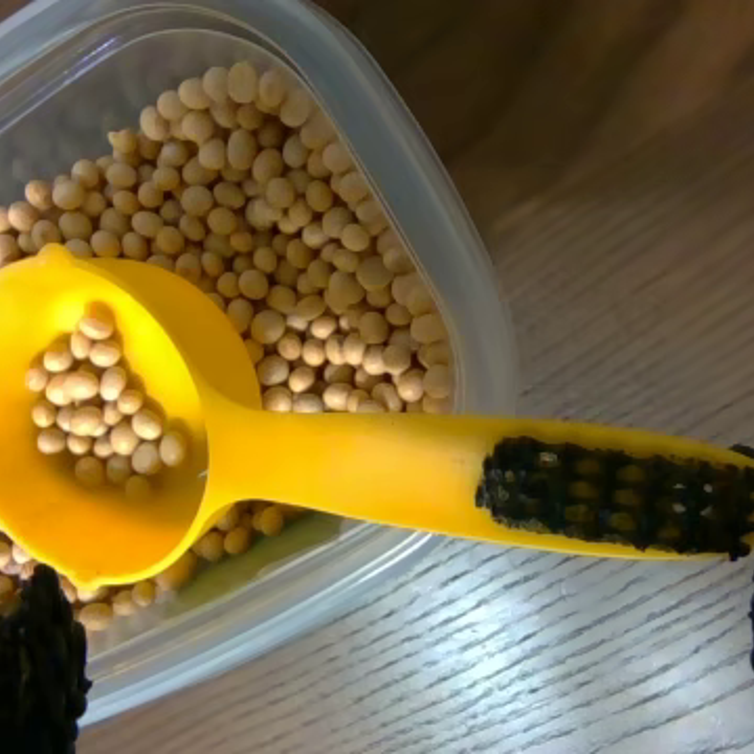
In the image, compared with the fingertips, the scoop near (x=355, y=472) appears higher.
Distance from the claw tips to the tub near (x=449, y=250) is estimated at 2.3 inches.
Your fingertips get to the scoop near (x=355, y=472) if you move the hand 0.3 inches to the left, 0.2 inches up and 1.1 inches forward.
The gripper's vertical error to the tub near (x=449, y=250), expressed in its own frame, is 1.7 inches up.
